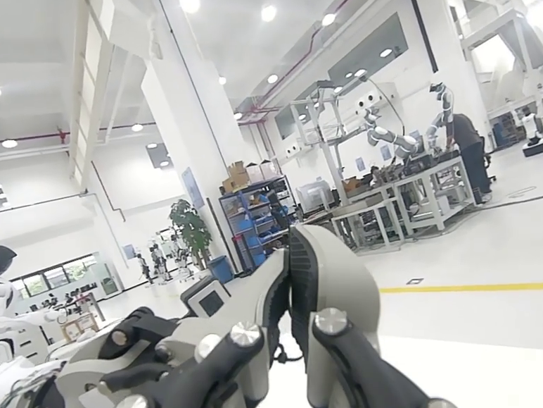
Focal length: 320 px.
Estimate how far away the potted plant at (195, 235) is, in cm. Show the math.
True size ≈ 97.4 cm
Endpoints: (176, 202), (209, 258)
Size in the image = √((209 - 176)² + (258 - 202)²) = 65 px
Distance from the camera = focal length × true size / size in the image = 320 × 97.4 / 65 = 479.5 cm
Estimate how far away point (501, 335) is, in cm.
164.3
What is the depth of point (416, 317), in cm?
216.9
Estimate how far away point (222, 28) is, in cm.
542.3
